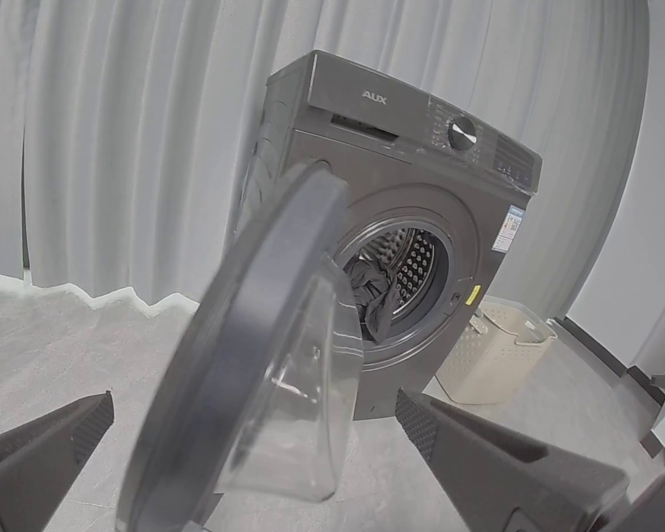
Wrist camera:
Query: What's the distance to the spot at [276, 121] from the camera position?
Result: around 21.4in
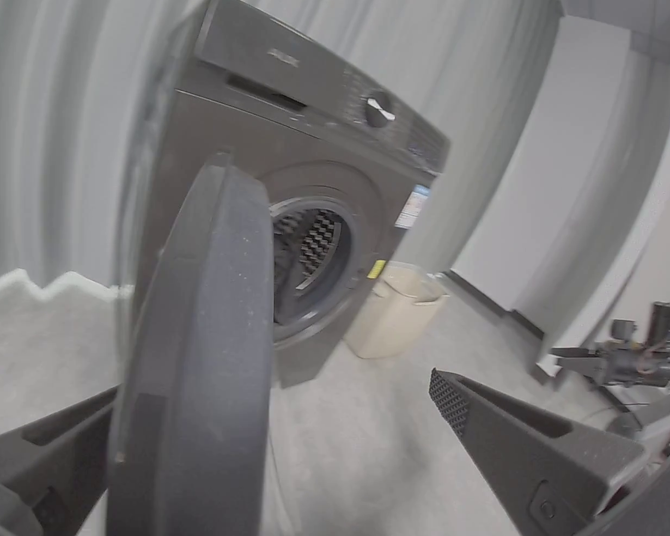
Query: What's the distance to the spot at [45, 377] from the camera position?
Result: around 18.3in
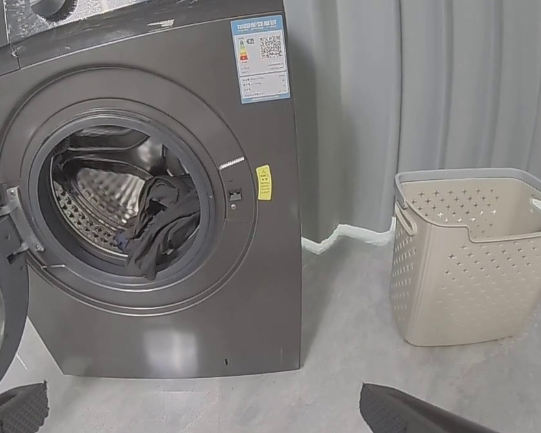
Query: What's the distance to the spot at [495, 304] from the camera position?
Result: around 27.7in
